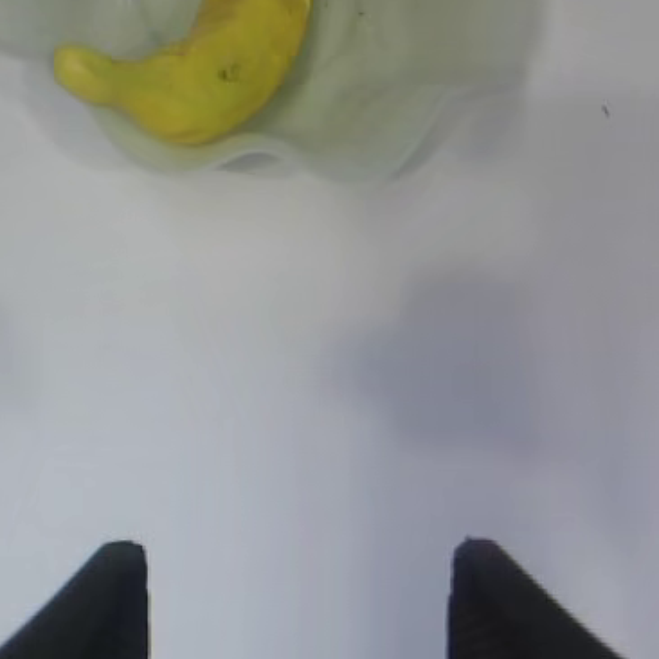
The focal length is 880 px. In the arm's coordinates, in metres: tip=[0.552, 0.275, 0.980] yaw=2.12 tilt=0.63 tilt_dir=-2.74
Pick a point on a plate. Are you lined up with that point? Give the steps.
Plate: at (429, 78)
Where the gripper would land if lowered vertically: (231, 601)
Offset right in the picture ≈ 0.075 m
Offset up in the picture ≈ 0.209 m
Picture right, in the arm's axes = (cos(yaw), sin(yaw)) = (cos(2.12), sin(2.12)) = (-0.522, 0.853)
Picture up, in the arm's axes = (-sin(yaw), cos(yaw)) = (-0.853, -0.522)
Move = offset right × picture right + offset up × picture up = 0.075 × (-0.522, 0.853) + 0.209 × (-0.853, -0.522) = (-0.217, -0.045) m
Goal = tip + move = (0.552, 0.275) + (-0.217, -0.045) = (0.335, 0.230) m
Length of the move = √((-0.217)² + (-0.045)²) = 0.222 m
Lined up (within 0.02 m)? 0.222 ≥ 0.02, so no
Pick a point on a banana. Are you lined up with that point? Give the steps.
Banana: at (204, 51)
Where the gripper would land if lowered vertically: (231, 601)
Offset right in the picture ≈ -0.017 m
Offset up in the picture ≈ 0.181 m
Picture right, in the arm's axes = (cos(yaw), sin(yaw)) = (cos(2.12), sin(2.12)) = (-0.522, 0.853)
Picture up, in the arm's axes = (-sin(yaw), cos(yaw)) = (-0.853, -0.522)
Move = offset right × picture right + offset up × picture up = -0.017 × (-0.522, 0.853) + 0.181 × (-0.853, -0.522) = (-0.146, -0.109) m
Goal = tip + move = (0.552, 0.275) + (-0.146, -0.109) = (0.406, 0.166) m
Length of the move = √((-0.146)² + (-0.109)²) = 0.182 m
Lined up (within 0.02 m)? 0.182 ≥ 0.02, so no
